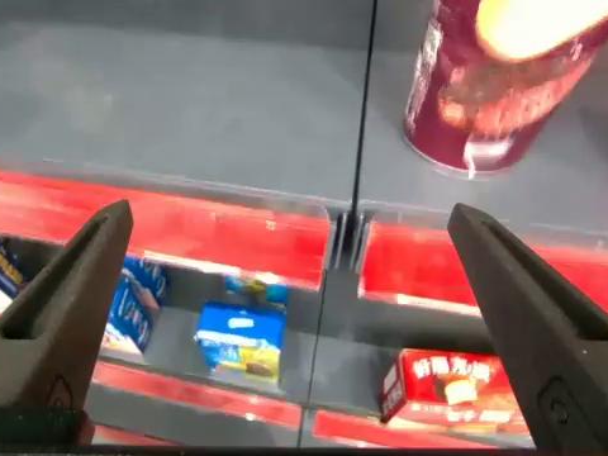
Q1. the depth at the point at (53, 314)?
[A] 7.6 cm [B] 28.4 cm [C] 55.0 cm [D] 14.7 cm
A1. A

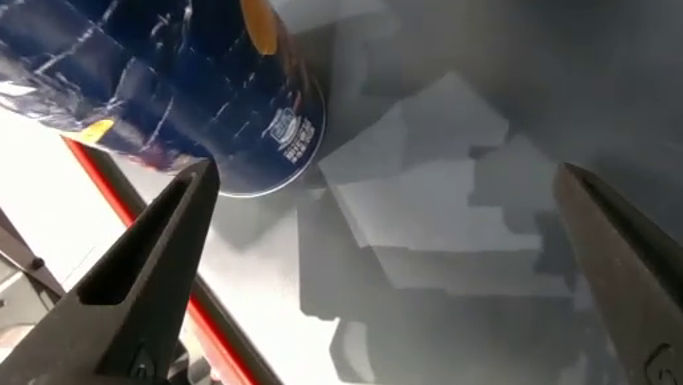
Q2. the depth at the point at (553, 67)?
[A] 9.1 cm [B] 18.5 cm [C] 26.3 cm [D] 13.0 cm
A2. B

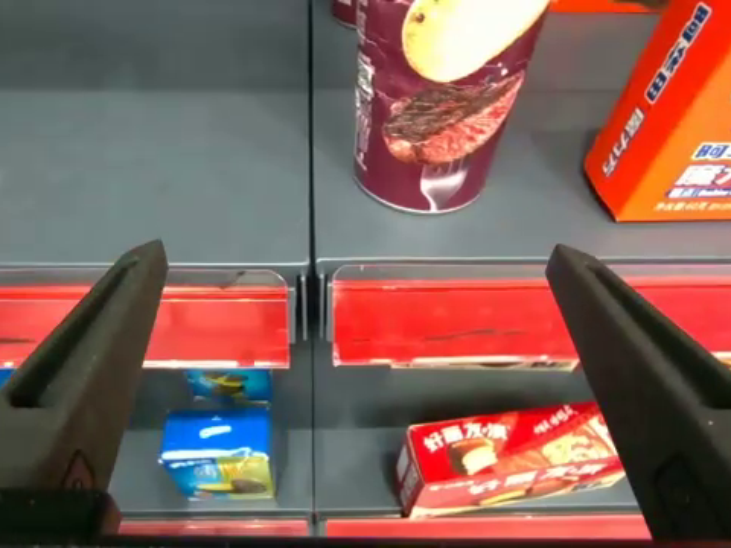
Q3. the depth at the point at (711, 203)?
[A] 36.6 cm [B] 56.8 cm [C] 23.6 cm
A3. C

